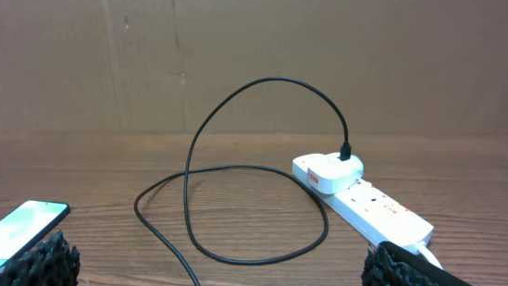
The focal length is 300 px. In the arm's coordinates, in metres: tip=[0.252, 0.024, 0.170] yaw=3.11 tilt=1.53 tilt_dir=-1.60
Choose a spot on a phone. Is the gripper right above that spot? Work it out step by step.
Phone: at (20, 230)
Going straight down, the gripper lands: below the picture
Gap right in the picture ~ -0.273 m
Gap up in the picture ~ 0.216 m
Picture right, in the arm's axes = (cos(yaw), sin(yaw)) = (cos(3.11), sin(3.11)) = (-1.000, 0.032)
Picture up, in the arm's axes = (-sin(yaw), cos(yaw)) = (-0.032, -1.000)
Move = gap right * picture right + gap up * picture up = -0.273 * (-1.000, 0.032) + 0.216 * (-0.032, -1.000) = (0.266, -0.225) m
Goal = tip + move = (0.252, 0.024) + (0.266, -0.225) = (0.518, -0.201) m
Distance to move = sqrt(0.266**2 + (-0.225)**2) = 0.348 m
Lined up (within 0.02 m)? 0.348 >= 0.02, so no
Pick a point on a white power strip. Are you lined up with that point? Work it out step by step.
White power strip: at (384, 221)
Going straight down, the gripper lands: below the picture
Gap right in the picture ~ 0.166 m
Gap up in the picture ~ 0.193 m
Picture right, in the arm's axes = (cos(yaw), sin(yaw)) = (cos(3.11), sin(3.11)) = (-1.000, 0.032)
Picture up, in the arm's axes = (-sin(yaw), cos(yaw)) = (-0.032, -1.000)
Move = gap right * picture right + gap up * picture up = 0.166 * (-1.000, 0.032) + 0.193 * (-0.032, -1.000) = (-0.172, -0.188) m
Goal = tip + move = (0.252, 0.024) + (-0.172, -0.188) = (0.080, -0.164) m
Distance to move = sqrt((-0.172)**2 + (-0.188)**2) = 0.255 m
Lined up (within 0.02 m)? 0.255 >= 0.02, so no
